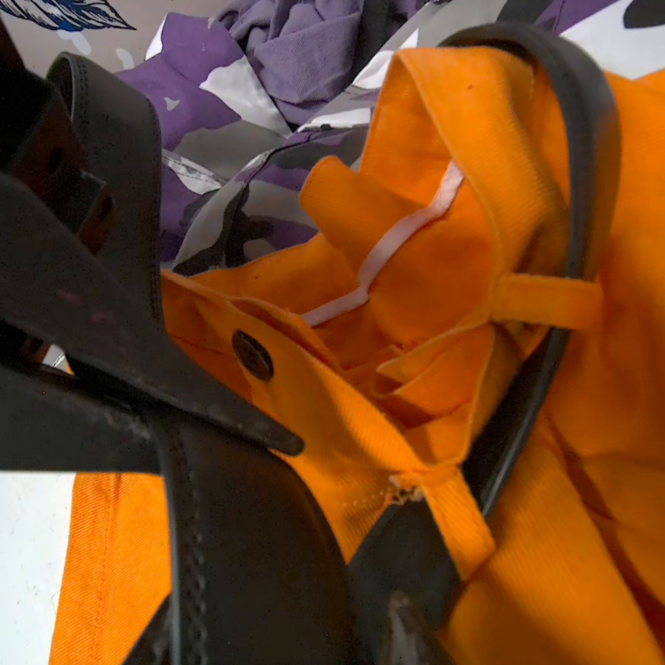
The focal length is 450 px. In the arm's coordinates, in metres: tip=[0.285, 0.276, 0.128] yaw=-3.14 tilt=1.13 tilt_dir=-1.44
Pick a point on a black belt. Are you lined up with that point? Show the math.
Black belt: pixel (245, 552)
Where the gripper would land if lowered straight down: (289, 615)
Error right in the picture ≈ -0.001 m
Error up in the picture ≈ 0.005 m
Picture right, in the arm's axes = (cos(yaw), sin(yaw)) = (cos(-3.14), sin(-3.14)) = (-1.000, -0.002)
Picture up, in the arm's axes = (-sin(yaw), cos(yaw)) = (0.002, -1.000)
Move = error right * picture right + error up * picture up = -0.001 * (-1.000, -0.002) + 0.005 * (0.002, -1.000) = (0.001, -0.005) m
Goal = tip + move = (0.285, 0.276) + (0.001, -0.005) = (0.286, 0.271) m
Distance to move = sqrt(0.001^2 + (-0.005)^2) = 0.005 m
Lined up (within 0.02 m)? 0.005 < 0.02, so yes
